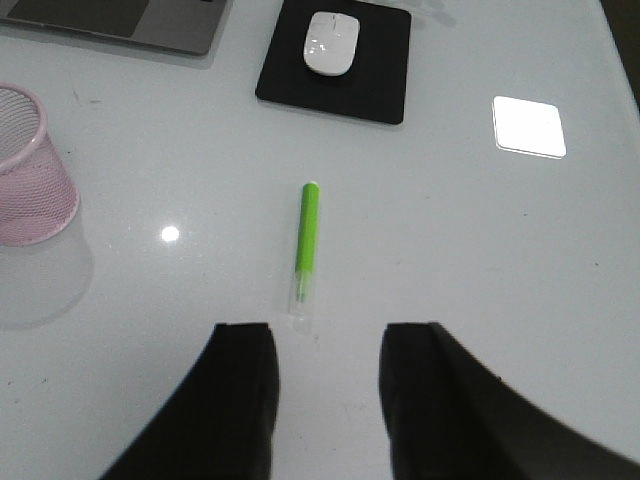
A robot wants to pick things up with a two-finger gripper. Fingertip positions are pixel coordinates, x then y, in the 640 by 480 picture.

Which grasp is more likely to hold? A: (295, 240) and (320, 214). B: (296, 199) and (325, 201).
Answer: B

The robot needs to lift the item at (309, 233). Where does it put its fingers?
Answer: [[288, 223], [328, 231]]

